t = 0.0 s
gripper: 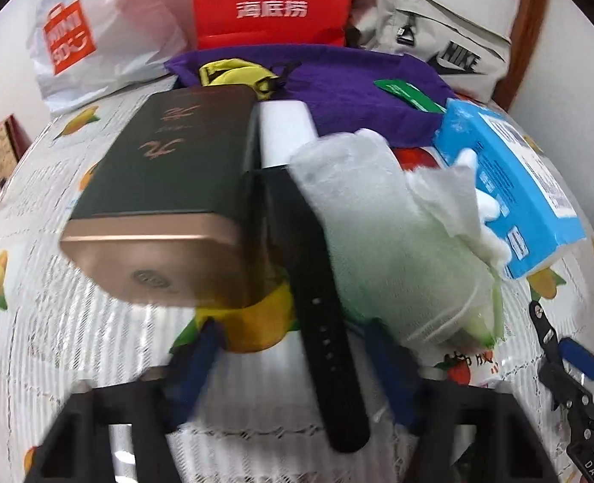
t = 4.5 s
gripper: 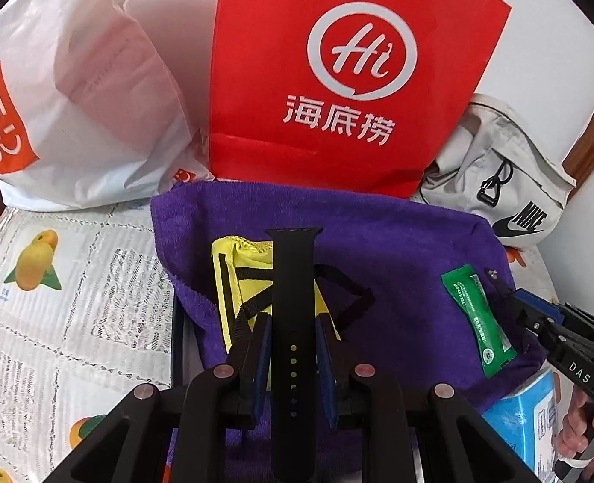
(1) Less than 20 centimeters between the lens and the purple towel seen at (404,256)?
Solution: Nope.
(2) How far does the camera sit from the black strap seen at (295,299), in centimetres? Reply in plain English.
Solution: Around 12.3 centimeters.
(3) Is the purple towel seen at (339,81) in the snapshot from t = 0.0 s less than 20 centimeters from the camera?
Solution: Nope.
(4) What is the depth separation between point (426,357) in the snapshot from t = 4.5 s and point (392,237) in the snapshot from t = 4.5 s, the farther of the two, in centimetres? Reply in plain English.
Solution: 6.8 centimeters.
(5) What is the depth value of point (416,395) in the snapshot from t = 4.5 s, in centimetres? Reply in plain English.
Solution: The camera is 6.8 centimeters from point (416,395) in the snapshot from t = 4.5 s.
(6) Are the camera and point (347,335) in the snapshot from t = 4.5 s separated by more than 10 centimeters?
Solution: Yep.
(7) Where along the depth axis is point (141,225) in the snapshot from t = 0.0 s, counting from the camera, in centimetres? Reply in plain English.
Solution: Roughly 7.7 centimeters from the viewpoint.
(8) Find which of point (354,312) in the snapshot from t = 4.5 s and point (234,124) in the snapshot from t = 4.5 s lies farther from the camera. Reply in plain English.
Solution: Point (234,124) in the snapshot from t = 4.5 s is the farther one.
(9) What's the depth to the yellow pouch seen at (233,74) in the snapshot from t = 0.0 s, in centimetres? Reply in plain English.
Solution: It's about 20.0 centimeters away.
